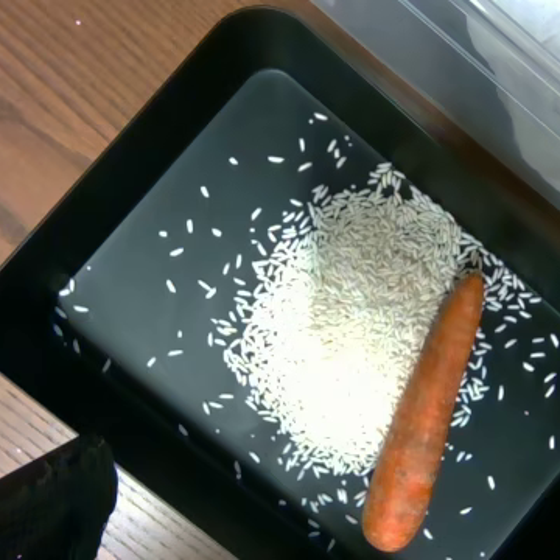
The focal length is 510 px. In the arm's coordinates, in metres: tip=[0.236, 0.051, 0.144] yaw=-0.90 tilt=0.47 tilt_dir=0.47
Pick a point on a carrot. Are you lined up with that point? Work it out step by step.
Carrot: at (409, 461)
Going straight down, the gripper lands at: (314, 353)
Offset right in the image ≈ 0.042 m
Offset up in the image ≈ -0.046 m
Image right, in the arm's axes = (cos(yaw), sin(yaw)) = (cos(-0.90), sin(-0.90)) = (0.622, -0.783)
Image up, in the arm's axes = (-sin(yaw), cos(yaw)) = (0.783, 0.622)
Move = offset right × image right + offset up × image up = 0.042 × (0.622, -0.783) + (-0.046) × (0.783, 0.622) = (-0.010, -0.061) m
New position = tip + move = (0.236, 0.051) + (-0.010, -0.061) = (0.226, -0.010) m
Distance to move = √((-0.010)² + (-0.061)²) = 0.062 m
Lined up (within 0.02 m)? 0.062 ≥ 0.02, so no
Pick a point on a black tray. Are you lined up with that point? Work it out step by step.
Black tray: at (260, 55)
Going straight down, the gripper lands at: (314, 353)
Offset right in the image ≈ -0.027 m
Offset up in the image ≈ 0.139 m
Image right, in the arm's axes = (cos(yaw), sin(yaw)) = (cos(-0.90), sin(-0.90)) = (0.622, -0.783)
Image up, in the arm's axes = (-sin(yaw), cos(yaw)) = (0.783, 0.622)
Move = offset right × image right + offset up × image up = -0.027 × (0.622, -0.783) + 0.139 × (0.783, 0.622) = (0.092, 0.108) m
New position = tip + move = (0.236, 0.051) + (0.092, 0.108) = (0.328, 0.159) m
Distance to move = √(0.092² + 0.108²) = 0.142 m
Lined up (within 0.02 m)? 0.142 ≥ 0.02, so no
